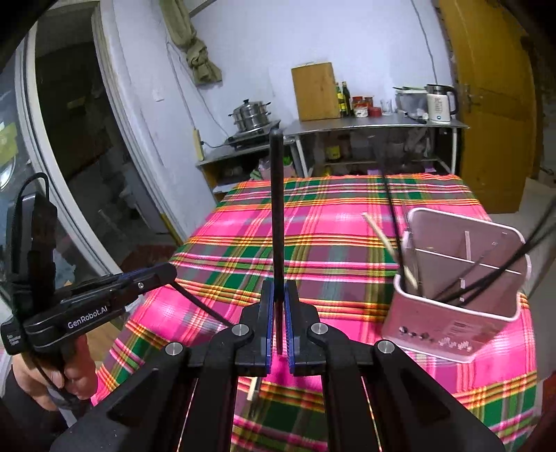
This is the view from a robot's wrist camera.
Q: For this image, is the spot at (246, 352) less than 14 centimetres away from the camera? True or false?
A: True.
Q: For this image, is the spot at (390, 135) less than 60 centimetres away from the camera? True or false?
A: False.
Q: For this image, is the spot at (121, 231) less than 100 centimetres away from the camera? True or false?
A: False.
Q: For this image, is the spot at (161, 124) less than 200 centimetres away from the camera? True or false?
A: True.
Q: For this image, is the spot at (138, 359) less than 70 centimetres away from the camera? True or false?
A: True.
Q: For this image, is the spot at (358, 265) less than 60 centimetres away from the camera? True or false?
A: True.
